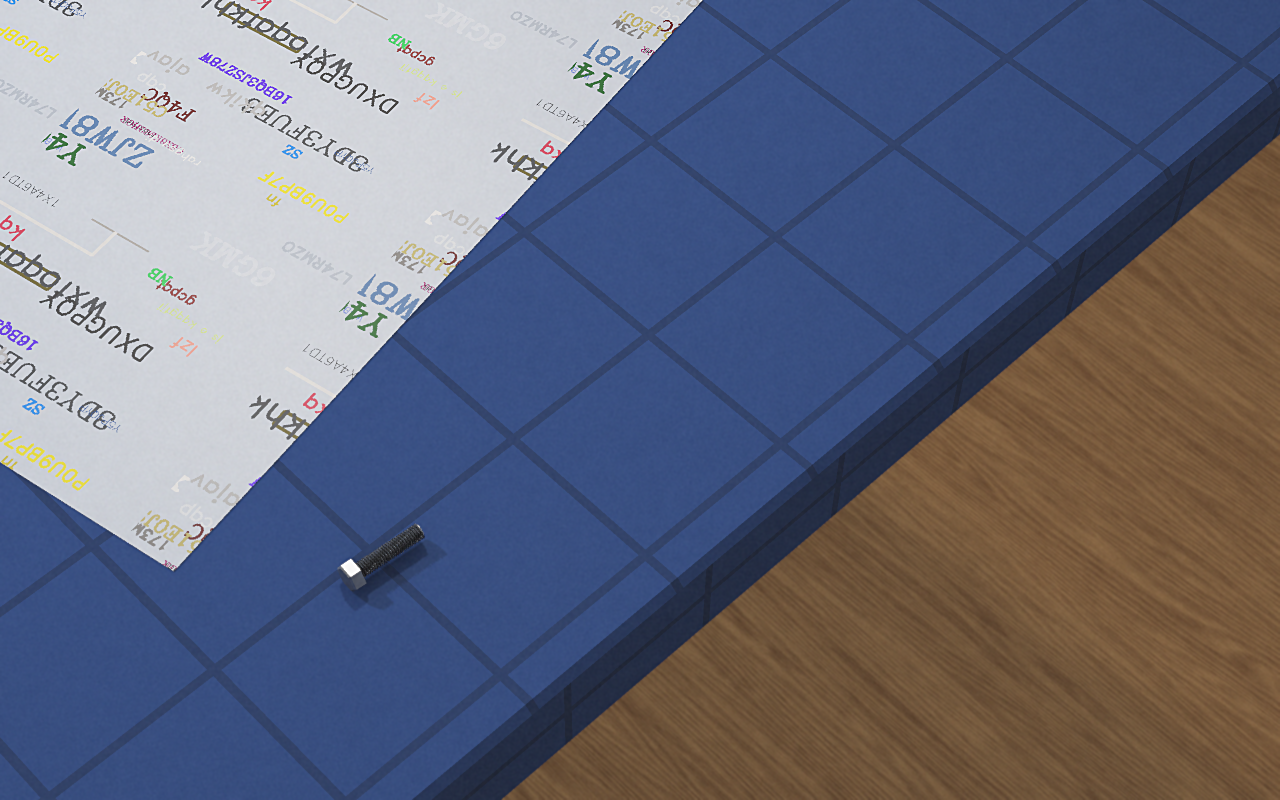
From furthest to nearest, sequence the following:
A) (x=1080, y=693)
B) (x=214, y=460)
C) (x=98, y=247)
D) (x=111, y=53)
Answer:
(x=1080, y=693)
(x=111, y=53)
(x=98, y=247)
(x=214, y=460)

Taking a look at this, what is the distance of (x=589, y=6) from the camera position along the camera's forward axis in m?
0.617

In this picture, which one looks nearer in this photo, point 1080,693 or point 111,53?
point 111,53

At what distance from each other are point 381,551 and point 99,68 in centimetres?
16.8

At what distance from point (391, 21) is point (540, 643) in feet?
0.622

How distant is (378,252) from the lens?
0.568 m

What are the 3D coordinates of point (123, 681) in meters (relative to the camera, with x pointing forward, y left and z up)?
(0.499, 0.109, -0.060)

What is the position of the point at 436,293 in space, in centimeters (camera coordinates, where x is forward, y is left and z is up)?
(56.1, 4.8, 2.5)

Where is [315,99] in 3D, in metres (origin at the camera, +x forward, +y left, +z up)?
(0.596, 0.082, 0.076)

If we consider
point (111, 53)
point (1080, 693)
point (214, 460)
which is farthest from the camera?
point (1080, 693)

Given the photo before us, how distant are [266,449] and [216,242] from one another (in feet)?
0.206

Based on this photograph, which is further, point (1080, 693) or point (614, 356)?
point (1080, 693)

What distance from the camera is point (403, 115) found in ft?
1.947

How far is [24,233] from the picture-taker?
22.43 inches

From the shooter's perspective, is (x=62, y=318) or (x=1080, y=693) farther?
(x=1080, y=693)

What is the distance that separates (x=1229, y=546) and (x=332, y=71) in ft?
3.516

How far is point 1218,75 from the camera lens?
605 millimetres

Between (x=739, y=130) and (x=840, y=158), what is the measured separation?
27 millimetres

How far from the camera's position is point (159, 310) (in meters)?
0.557

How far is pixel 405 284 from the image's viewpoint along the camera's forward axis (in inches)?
22.13

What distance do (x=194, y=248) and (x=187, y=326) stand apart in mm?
24

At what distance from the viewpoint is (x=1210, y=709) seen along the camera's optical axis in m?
1.479

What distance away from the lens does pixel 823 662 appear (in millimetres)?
1496
